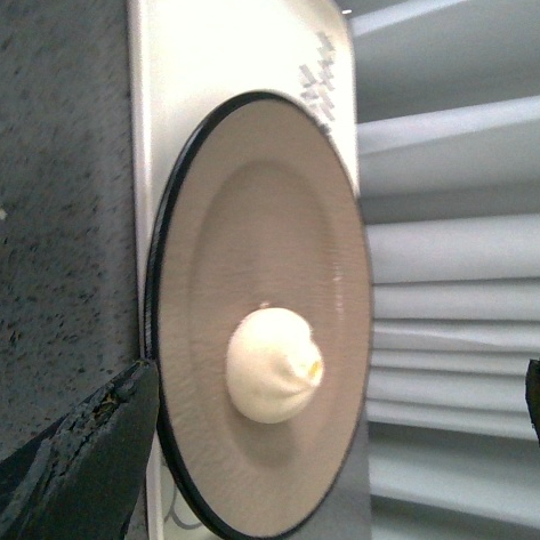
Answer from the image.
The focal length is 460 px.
How far left or right, up or down, and forward or back must the fingertips move to reach the tray at (228, 61)? Measure in m. Leave out the unit. Use signs: + is right and up and forward.
=> -0.052, 0.042, 0.237
If we only count the gripper's forward direction, how far is the bun at (271, 365) from the fingertips? Measure in m. Leave out the unit.
=> 0.087
How far is the plate at (264, 233) displaced sideways from the gripper fingers? Measure in m. Leave out the unit. Count right as positive.
=> -0.027
How far should the hand move laterally to line up with the bun at (271, 365)? Measure in m. Leave out the unit. Count right as positive.
=> -0.020
